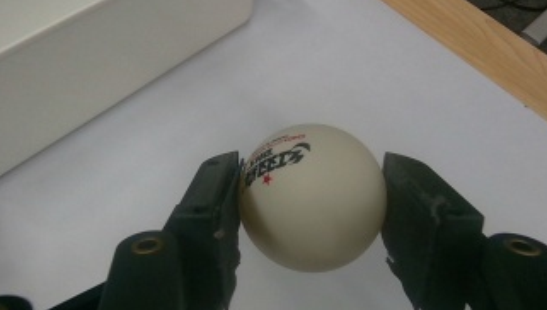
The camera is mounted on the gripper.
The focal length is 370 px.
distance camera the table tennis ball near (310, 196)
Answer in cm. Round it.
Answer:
8 centimeters
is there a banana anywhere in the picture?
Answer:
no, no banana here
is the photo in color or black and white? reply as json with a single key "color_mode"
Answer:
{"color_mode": "color"}
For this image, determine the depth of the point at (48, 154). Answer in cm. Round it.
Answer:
27 centimeters
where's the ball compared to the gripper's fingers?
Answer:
the ball is between the two dark gripper fingers.
